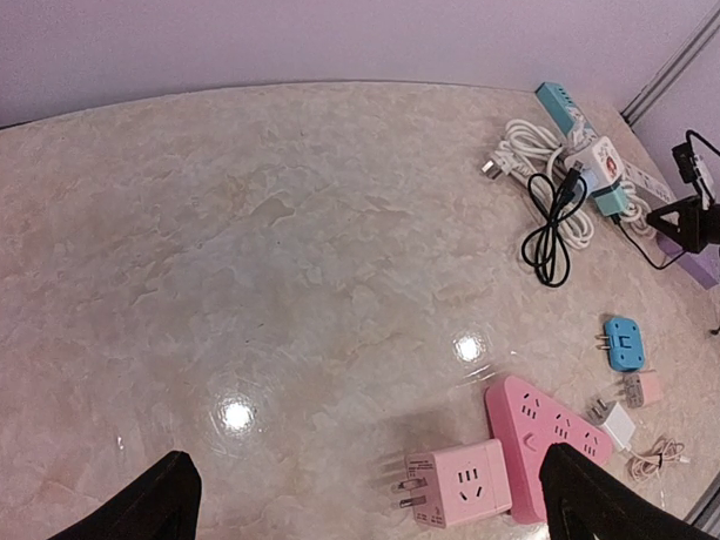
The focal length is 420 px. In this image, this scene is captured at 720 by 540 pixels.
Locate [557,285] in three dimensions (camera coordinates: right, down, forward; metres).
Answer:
(0.229, 0.018, 0.446)

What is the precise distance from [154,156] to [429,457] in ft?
1.260

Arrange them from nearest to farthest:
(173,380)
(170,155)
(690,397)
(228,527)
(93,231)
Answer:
(228,527)
(173,380)
(93,231)
(170,155)
(690,397)

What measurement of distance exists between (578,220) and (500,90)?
0.274 metres

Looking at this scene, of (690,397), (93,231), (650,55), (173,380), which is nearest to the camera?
(173,380)

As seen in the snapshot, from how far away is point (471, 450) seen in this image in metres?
0.279

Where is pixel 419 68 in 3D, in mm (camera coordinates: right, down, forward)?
(84, -285, 537)

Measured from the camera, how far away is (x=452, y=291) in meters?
0.409

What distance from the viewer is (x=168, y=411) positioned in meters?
0.290

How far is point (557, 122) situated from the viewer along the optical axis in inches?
24.36

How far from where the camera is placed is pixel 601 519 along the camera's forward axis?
0.063m

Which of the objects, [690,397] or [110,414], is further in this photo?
[690,397]

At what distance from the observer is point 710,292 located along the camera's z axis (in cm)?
55.9

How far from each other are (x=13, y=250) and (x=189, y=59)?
284 mm

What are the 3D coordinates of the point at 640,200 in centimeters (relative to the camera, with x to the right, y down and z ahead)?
(44.5, -11.1, 54.8)

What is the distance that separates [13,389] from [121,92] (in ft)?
1.143

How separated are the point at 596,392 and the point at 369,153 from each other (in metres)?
0.377

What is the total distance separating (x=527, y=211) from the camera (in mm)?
494

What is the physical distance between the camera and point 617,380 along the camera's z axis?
414mm

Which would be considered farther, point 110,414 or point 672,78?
point 672,78

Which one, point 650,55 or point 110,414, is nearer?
point 110,414

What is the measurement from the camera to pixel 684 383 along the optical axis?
445 millimetres

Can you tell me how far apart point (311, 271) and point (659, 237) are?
0.567 m
